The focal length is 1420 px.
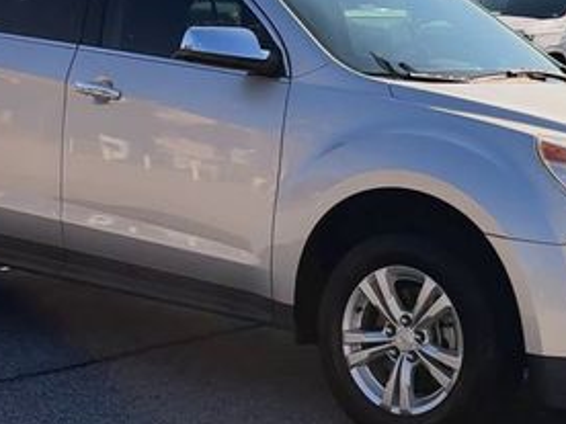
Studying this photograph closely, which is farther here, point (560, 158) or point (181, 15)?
point (181, 15)

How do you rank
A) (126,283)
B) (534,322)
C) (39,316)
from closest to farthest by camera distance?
(534,322)
(126,283)
(39,316)

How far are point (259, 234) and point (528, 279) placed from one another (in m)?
1.20

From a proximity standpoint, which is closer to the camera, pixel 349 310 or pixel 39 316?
pixel 349 310

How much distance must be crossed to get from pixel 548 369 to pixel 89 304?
323cm

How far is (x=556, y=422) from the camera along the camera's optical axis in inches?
232

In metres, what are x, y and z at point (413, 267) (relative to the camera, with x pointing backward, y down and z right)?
(-5.36, 0.21, 0.49)

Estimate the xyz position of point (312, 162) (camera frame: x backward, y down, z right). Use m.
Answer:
(-5.64, -0.20, 0.12)

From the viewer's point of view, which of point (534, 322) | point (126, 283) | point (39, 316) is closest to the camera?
point (534, 322)

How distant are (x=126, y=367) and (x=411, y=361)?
1606 millimetres

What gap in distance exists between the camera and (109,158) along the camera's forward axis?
6.24 m

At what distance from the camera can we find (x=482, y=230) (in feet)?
17.1

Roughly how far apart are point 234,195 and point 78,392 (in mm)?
1091

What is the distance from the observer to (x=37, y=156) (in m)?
6.50

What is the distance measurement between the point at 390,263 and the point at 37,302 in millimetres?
2888

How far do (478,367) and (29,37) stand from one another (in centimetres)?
278

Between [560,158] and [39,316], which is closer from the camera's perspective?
[560,158]

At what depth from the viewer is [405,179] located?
5.38 m

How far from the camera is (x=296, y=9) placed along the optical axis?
19.8 feet

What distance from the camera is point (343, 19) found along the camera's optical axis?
613 cm

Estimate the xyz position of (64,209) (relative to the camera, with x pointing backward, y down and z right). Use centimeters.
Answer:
(-642, -1, -98)

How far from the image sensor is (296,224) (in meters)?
5.68

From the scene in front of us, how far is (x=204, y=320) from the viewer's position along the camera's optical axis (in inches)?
292
